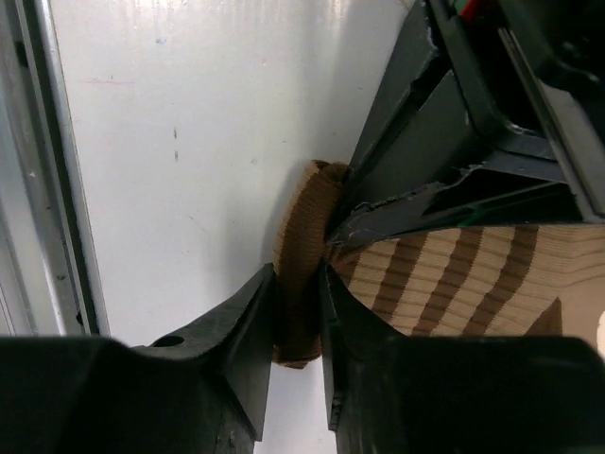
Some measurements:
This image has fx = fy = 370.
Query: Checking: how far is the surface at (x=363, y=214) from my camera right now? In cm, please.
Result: 11 cm
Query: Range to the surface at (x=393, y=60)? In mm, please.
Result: 101 mm
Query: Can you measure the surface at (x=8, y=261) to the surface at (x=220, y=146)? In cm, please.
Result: 9 cm
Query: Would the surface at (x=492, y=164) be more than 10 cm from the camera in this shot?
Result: no
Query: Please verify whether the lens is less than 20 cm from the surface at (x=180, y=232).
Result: yes
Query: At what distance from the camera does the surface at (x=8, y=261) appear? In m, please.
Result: 0.14 m
